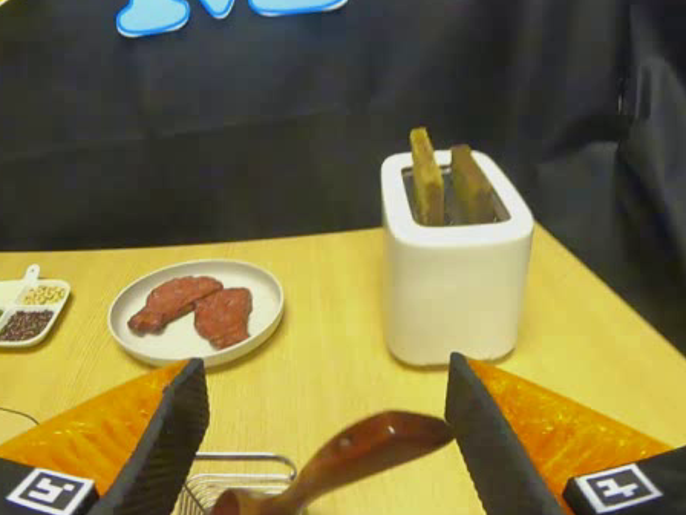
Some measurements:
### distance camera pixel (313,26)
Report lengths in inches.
26.7 in

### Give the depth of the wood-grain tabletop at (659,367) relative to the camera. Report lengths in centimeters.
39.4 cm

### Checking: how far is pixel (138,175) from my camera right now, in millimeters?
738 mm

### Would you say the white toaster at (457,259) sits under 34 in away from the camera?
Yes

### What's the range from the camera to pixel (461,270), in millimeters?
384 mm

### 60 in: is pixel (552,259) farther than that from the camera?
No

